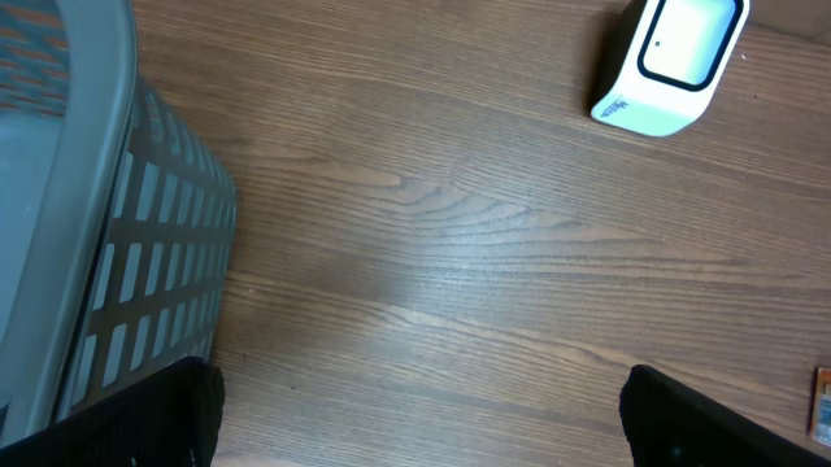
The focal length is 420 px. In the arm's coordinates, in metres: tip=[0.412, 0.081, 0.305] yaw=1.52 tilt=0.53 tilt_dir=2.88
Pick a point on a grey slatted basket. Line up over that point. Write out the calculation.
Grey slatted basket: pixel (127, 215)
Going straight down, the gripper lands at: (378, 288)
Gap right in the picture ≈ -0.109 m
Gap up in the picture ≈ 0.046 m
Picture right, in the arm's axes = (cos(yaw), sin(yaw)) = (cos(1.52), sin(1.52)) = (0.051, 0.999)
Picture up, in the arm's axes = (-sin(yaw), cos(yaw)) = (-0.999, 0.051)
Move = gap right · picture right + gap up · picture up = -0.109 · (0.051, 0.999) + 0.046 · (-0.999, 0.051) = (-0.052, -0.107) m
New position = tip + move = (0.412, 0.081) + (-0.052, -0.107) = (0.360, -0.026) m
Distance to move = √((-0.052)² + (-0.107)²) = 0.119 m
Lined up to begin with (within 0.02 m)? 0.119 ≥ 0.02, so no
